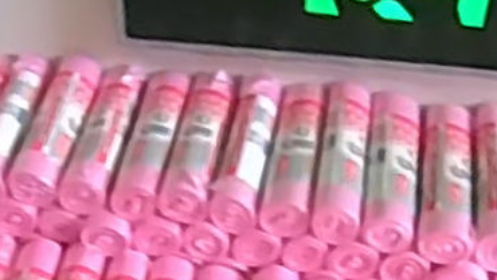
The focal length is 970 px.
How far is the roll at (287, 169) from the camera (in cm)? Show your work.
Opposite edges: (301, 83), (281, 236)
True span ≈ 9.6 cm
Apparent span = √((301 - 281)² + (236 - 83)²) = 154 px
Depth = focal length · true span / apparent span = 970 · 9.6 / 154 = 60.5 cm
